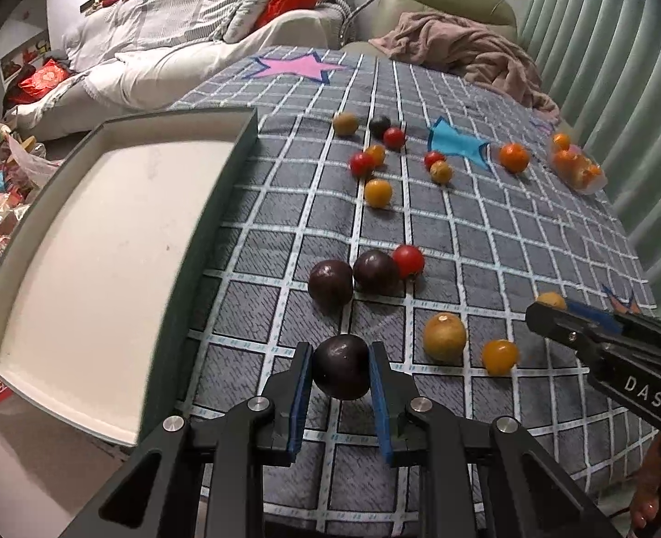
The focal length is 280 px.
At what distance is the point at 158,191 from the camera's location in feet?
0.67

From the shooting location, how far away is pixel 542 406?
0.14 meters

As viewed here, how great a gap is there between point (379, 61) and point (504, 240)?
532 mm

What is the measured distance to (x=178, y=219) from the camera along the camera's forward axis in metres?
0.19

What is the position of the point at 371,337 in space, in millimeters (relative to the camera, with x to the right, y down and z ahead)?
(24, 39, 159)

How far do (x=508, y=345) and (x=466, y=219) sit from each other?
0.12m

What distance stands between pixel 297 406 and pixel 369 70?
22.60 inches

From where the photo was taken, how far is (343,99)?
1.123ft

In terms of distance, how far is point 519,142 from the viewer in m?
0.36

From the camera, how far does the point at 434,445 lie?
0.06 m

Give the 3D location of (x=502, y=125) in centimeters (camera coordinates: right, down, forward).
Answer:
(30.2, -25.9, 38.6)

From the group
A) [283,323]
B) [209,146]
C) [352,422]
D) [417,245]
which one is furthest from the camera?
[209,146]

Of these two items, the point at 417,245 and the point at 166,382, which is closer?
the point at 166,382

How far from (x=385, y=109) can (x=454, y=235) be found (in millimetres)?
227

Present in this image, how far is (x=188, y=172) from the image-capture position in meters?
0.22

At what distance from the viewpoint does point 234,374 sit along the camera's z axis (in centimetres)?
13.9

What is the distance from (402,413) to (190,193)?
217 mm

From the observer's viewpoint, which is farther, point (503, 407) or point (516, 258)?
point (516, 258)

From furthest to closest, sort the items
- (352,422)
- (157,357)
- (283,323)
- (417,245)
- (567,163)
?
(567,163) > (417,245) > (283,323) > (352,422) > (157,357)

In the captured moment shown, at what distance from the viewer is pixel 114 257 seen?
0.541 ft

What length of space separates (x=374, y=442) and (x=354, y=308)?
0.08m

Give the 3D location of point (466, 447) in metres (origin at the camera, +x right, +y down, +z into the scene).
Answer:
(0.038, 0.050, 0.061)

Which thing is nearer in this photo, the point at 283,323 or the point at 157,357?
the point at 157,357
